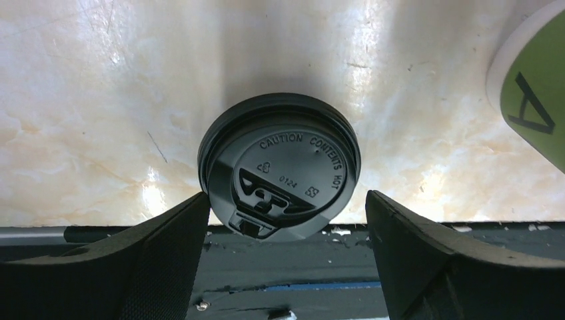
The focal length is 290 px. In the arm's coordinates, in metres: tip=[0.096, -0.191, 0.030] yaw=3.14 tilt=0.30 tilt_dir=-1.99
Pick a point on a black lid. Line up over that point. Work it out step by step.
Black lid: pixel (279, 157)
Spot straight below the gripper: (286, 193)
Gap right in the image ≈ -0.003 m
Gap up in the image ≈ 0.024 m
Image right, in the arm's axes = (cos(yaw), sin(yaw)) = (cos(3.14), sin(3.14)) = (-1.000, 0.002)
Image up, in the arm's axes = (-sin(yaw), cos(yaw)) = (-0.002, -1.000)
Move = gap right · image right + gap up · image up = -0.003 · (-1.000, 0.002) + 0.024 · (-0.002, -1.000) = (0.003, -0.024) m
New position = tip + move = (0.096, -0.191) + (0.003, -0.024) = (0.099, -0.215) m
Distance to move = √(0.003² + (-0.024)²) = 0.024 m
Lined up to begin with (within 0.02 m)? 0.024 ≥ 0.02, so no
